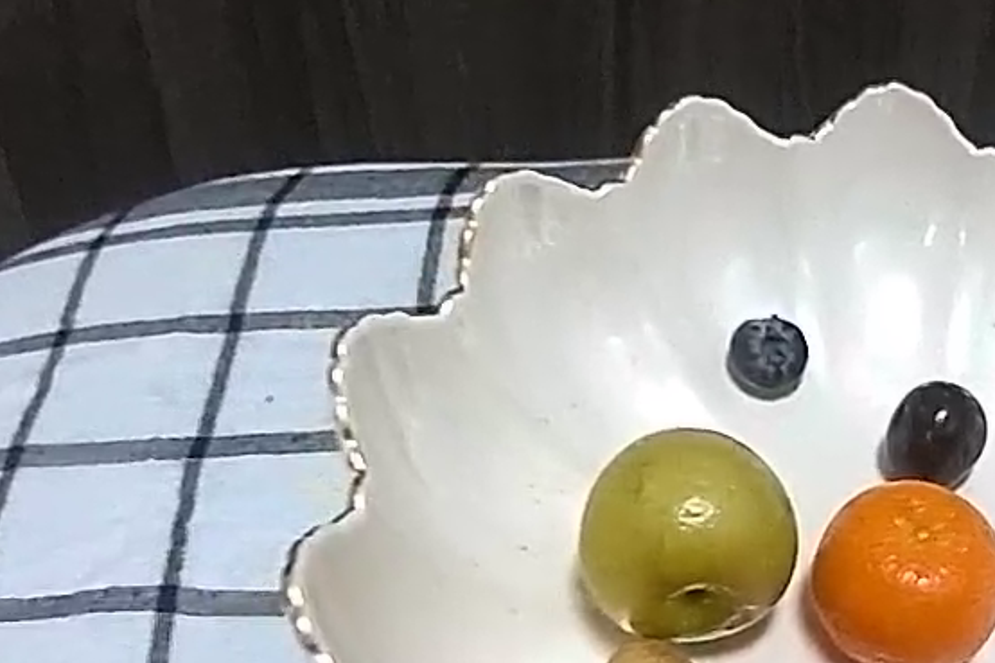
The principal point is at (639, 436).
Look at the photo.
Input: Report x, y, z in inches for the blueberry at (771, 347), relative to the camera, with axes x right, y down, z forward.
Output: (1.5, -1.2, 12.0)
